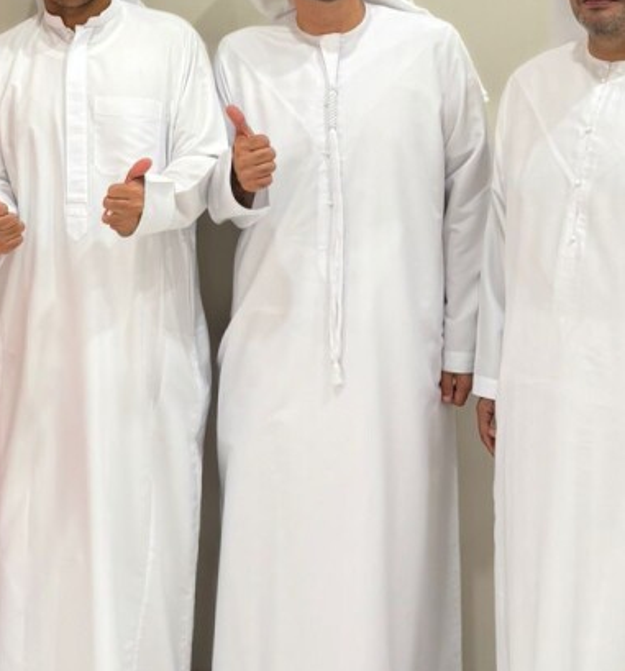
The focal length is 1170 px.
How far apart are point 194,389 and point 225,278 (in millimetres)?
438

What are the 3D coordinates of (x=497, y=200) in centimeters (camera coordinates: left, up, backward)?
(-35, 26, -223)

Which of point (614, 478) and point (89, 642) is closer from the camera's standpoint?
point (614, 478)

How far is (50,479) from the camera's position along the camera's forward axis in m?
2.36

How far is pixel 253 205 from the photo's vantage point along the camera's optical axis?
230 centimetres

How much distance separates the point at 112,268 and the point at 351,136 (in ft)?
1.77

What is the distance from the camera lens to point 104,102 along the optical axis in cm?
228

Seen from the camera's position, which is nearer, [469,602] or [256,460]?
[256,460]

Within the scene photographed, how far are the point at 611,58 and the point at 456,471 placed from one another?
3.30ft

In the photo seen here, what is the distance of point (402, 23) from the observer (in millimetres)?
2352

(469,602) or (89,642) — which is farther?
(469,602)

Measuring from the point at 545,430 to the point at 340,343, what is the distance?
45 centimetres

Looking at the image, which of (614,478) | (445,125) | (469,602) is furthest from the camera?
(469,602)

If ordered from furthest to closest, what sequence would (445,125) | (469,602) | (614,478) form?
(469,602) > (445,125) > (614,478)

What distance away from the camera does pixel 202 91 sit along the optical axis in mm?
2343

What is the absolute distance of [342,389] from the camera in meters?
2.33

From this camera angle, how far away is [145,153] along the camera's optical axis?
230 cm

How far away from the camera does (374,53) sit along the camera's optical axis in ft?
7.61

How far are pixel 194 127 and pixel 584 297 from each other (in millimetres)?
842

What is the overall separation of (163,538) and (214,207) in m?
0.70

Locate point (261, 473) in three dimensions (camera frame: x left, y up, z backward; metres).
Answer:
(0.11, -0.28, -2.40)

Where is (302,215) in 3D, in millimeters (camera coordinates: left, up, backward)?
(21, 239, -2323)

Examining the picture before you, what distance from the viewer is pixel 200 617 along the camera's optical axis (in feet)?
9.91
